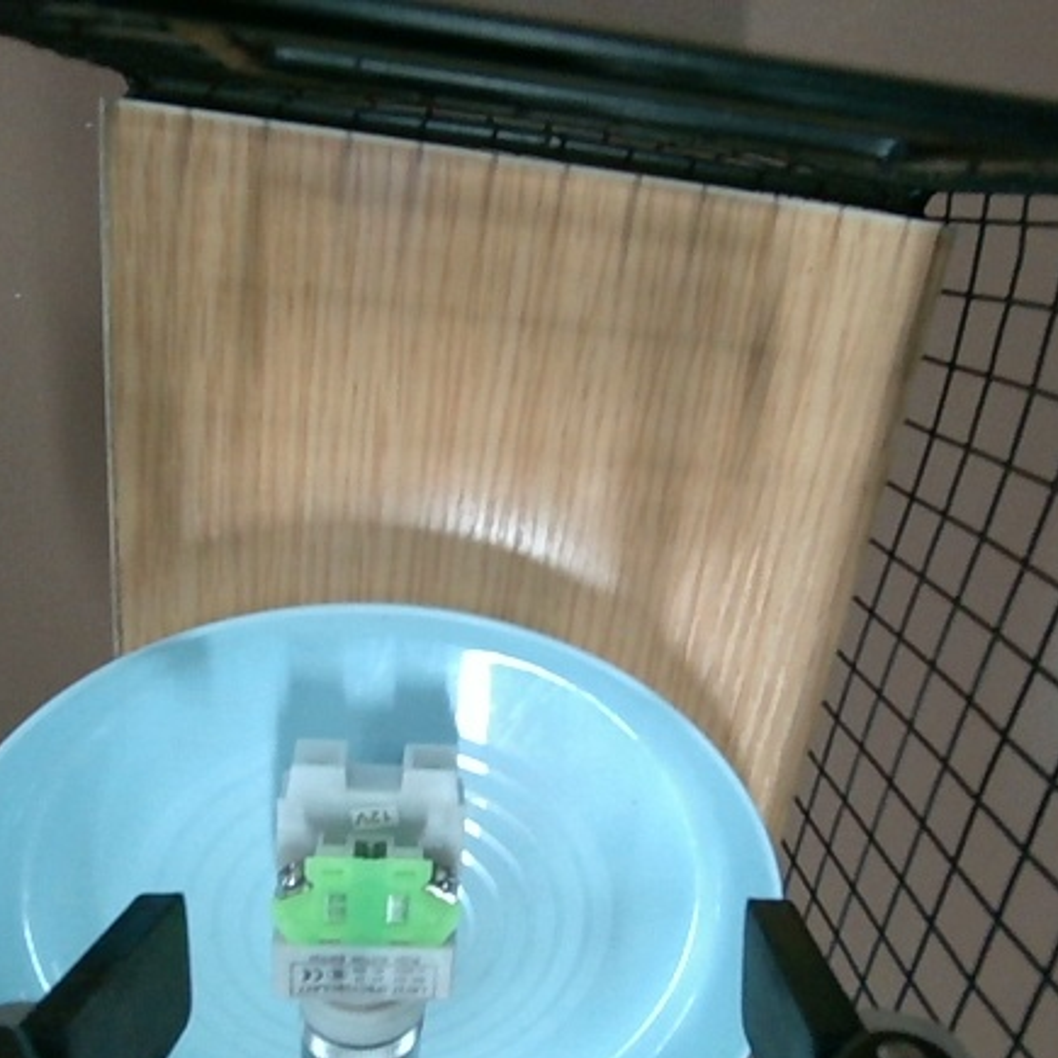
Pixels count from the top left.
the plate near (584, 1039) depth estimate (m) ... 0.24
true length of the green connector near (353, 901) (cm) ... 4
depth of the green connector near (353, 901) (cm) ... 18
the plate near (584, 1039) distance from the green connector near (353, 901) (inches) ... 4
